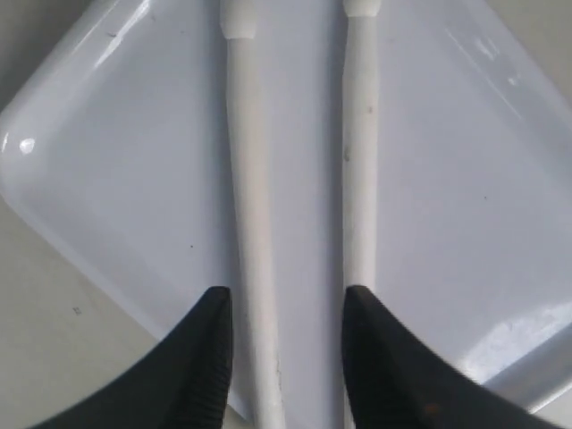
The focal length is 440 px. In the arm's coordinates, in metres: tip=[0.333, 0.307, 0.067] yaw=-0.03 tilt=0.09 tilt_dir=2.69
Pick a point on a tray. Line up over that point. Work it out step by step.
Tray: pixel (117, 152)
Spot straight below the gripper: (301, 216)
Error right in the image ≈ -0.082 m
Error up in the image ≈ 0.027 m
Image right, in the arm's axes = (cos(yaw), sin(yaw)) = (cos(-0.03), sin(-0.03)) = (1.000, -0.030)
Image up, in the arm's axes = (-sin(yaw), cos(yaw)) = (0.030, 1.000)
Move = error right · image right + error up · image up = -0.082 · (1.000, -0.030) + 0.027 · (0.030, 1.000) = (-0.081, 0.029) m
Target = tip + move = (0.333, 0.307) + (-0.081, 0.029) = (0.252, 0.336) m
Distance to move = √((-0.081)² + 0.029²) = 0.086 m
Already lined up (within 0.02 m)? 0.086 ≥ 0.02, so no
